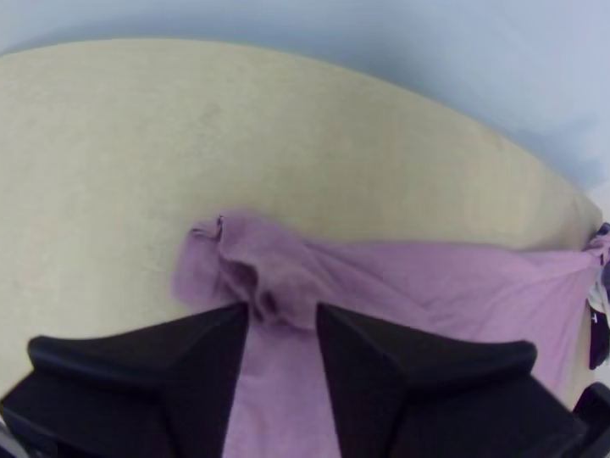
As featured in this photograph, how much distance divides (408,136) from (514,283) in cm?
18.7

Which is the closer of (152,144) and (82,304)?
(82,304)

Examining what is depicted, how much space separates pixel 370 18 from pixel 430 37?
0.194 feet

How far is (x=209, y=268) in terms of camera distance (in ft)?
0.519

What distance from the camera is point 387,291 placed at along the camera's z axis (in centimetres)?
18.9

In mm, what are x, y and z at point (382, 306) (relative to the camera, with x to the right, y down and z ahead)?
(52, 51, 187)

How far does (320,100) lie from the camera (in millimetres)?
202

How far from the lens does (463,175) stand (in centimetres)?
24.2

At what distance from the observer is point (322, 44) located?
0.701ft

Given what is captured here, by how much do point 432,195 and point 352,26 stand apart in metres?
0.153

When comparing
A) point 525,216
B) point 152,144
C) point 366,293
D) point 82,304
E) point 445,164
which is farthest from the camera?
point 525,216

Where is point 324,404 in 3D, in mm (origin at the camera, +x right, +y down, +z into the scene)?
(14, 113, 166)

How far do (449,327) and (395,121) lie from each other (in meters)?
0.172

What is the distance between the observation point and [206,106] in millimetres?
173

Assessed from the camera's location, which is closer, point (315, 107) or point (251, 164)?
point (251, 164)

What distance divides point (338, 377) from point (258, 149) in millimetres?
144

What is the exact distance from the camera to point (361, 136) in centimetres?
20.8

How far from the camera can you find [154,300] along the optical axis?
0.483 feet

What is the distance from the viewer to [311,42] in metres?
0.212

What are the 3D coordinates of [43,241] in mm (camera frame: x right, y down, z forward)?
(-160, 7, 127)

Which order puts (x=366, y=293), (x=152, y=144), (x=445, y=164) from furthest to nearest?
(x=445, y=164) → (x=366, y=293) → (x=152, y=144)

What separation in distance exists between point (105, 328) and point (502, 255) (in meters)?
0.333
